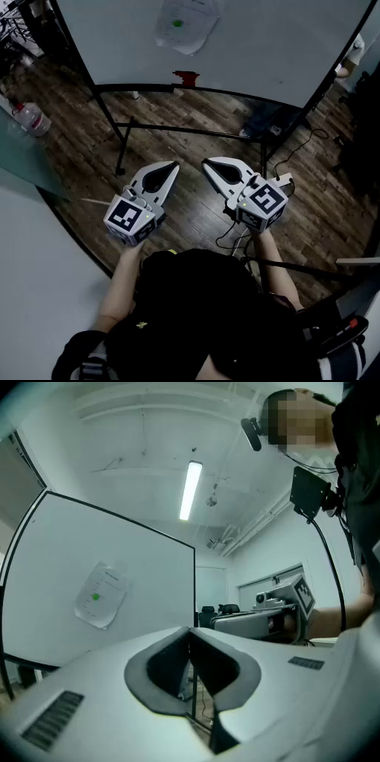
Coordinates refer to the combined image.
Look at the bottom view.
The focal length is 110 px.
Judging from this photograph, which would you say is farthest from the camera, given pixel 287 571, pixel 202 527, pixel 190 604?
pixel 202 527

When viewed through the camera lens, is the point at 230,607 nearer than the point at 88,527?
No

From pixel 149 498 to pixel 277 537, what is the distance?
10.423 feet

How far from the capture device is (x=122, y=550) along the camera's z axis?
21.59 inches

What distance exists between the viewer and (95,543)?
454mm

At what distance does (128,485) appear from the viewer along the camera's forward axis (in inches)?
77.11

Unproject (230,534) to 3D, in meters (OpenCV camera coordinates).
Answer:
(1.228, -1.115, 3.205)

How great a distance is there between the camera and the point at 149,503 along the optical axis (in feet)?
8.296

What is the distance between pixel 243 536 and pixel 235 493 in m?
1.051

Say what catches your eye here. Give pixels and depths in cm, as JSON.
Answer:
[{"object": "paper", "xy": [101, 595], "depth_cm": 43.5}]

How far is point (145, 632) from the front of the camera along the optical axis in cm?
54.1

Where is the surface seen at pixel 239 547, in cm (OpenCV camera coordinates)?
(162.5, -79.4, 348.0)

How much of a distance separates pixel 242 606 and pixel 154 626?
10.358 ft

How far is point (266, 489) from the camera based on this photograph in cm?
187.3

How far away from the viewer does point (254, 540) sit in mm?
2867

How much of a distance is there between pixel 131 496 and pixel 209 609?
3366mm

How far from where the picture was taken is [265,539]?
249.6 centimetres

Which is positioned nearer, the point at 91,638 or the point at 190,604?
the point at 91,638
